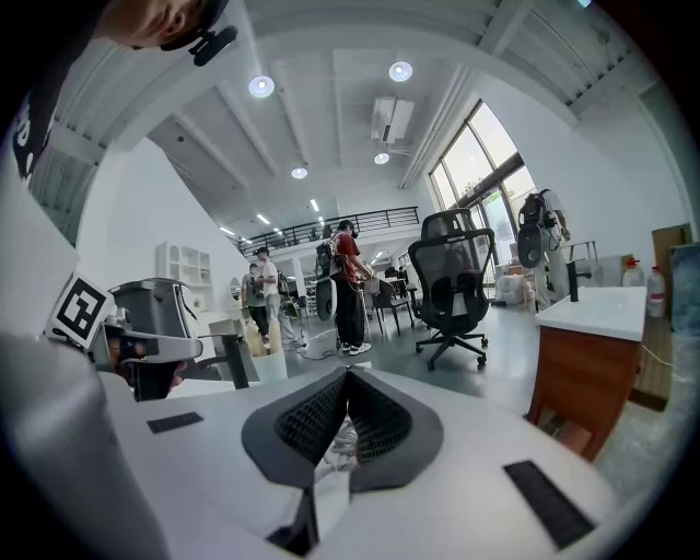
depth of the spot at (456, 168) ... 4.10 m.
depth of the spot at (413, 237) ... 6.48 m.
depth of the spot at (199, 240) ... 2.22 m.
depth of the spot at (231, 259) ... 3.25 m.
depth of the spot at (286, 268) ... 5.87 m.
